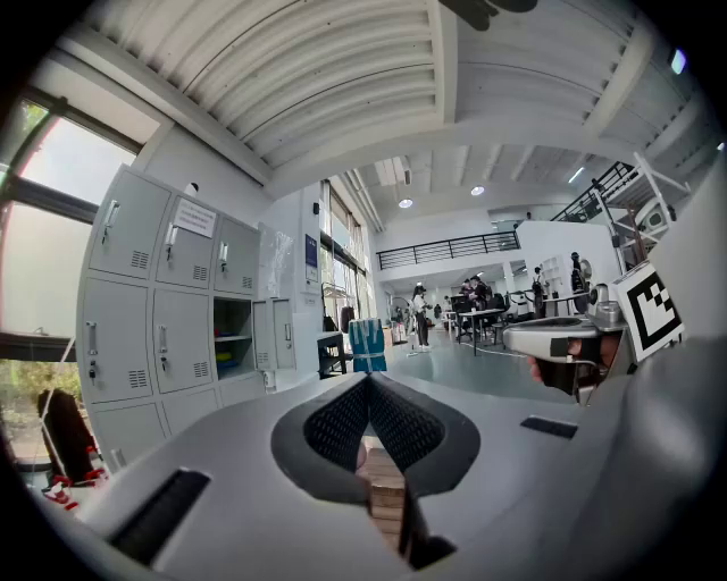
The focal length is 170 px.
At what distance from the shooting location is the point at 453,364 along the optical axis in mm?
2333

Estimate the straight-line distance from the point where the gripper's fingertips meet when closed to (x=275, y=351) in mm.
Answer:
981

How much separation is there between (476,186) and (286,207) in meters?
6.29

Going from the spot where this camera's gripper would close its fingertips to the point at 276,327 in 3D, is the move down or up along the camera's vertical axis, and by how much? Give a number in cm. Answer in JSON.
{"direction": "down", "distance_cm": 16.1}

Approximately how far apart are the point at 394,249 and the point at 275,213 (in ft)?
17.55

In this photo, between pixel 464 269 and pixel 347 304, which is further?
pixel 464 269

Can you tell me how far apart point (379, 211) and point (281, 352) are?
6811 mm

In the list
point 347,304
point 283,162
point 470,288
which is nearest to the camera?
point 283,162

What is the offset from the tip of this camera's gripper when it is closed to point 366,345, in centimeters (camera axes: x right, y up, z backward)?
(0.6, -57.3, -176.7)

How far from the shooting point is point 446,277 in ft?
19.67

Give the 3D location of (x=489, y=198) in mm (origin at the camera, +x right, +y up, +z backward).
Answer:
(4782, 3570, -5302)

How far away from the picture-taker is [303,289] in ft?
6.97

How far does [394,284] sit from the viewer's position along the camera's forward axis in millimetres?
6389

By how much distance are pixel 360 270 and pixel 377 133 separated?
4300mm

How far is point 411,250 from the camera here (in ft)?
21.00

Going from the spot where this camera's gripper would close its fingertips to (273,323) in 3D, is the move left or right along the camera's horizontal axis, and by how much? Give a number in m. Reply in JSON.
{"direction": "left", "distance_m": 0.534}

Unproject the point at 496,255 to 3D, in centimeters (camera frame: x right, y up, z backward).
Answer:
(476.7, 124.3, -525.3)

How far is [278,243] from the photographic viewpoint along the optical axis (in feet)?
4.12

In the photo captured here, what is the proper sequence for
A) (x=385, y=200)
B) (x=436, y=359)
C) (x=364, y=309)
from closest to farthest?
(x=436, y=359) → (x=364, y=309) → (x=385, y=200)

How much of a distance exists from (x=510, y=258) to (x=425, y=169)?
4307mm

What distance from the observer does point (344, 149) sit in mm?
1266

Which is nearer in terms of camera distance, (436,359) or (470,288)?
(436,359)

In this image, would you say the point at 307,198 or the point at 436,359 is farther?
the point at 436,359

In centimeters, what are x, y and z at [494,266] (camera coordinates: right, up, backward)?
(470.4, 87.6, -533.6)

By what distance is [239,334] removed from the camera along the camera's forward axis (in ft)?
3.23

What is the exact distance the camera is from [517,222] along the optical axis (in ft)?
17.02

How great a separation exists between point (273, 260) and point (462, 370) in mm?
2573
